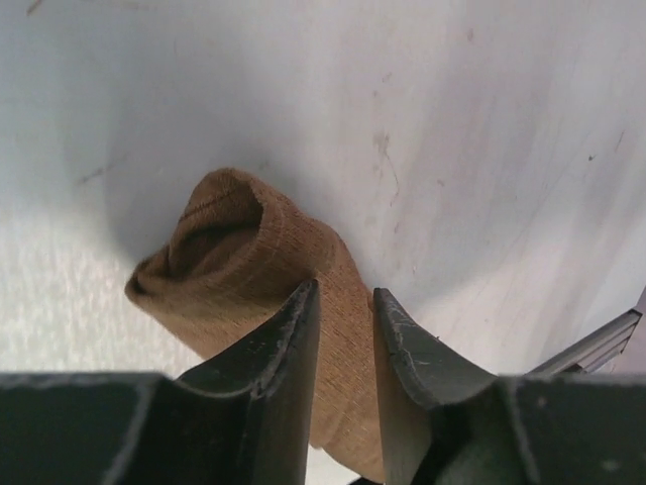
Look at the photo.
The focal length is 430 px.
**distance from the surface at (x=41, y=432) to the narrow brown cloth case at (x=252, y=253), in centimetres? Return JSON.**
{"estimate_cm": 11.6}

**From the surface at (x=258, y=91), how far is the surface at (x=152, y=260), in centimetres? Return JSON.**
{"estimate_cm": 7.3}

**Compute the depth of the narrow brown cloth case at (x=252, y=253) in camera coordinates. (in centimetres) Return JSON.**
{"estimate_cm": 14.9}

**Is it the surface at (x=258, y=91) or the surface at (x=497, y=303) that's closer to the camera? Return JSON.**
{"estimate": "surface at (x=258, y=91)"}

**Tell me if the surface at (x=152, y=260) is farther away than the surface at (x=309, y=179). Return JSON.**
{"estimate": false}

